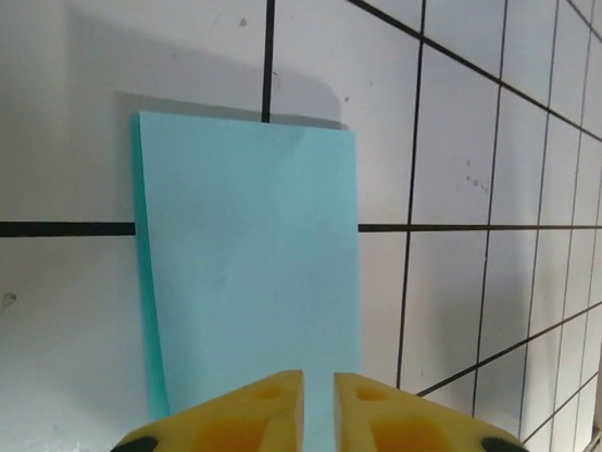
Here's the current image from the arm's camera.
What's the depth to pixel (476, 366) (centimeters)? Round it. 30
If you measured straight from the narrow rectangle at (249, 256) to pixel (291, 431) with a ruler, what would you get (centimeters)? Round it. 10
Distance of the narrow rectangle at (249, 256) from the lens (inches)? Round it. 6
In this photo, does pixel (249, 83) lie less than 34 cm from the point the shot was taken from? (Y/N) Y
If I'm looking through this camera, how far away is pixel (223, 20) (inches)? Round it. 6
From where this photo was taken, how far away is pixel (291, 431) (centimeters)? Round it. 7
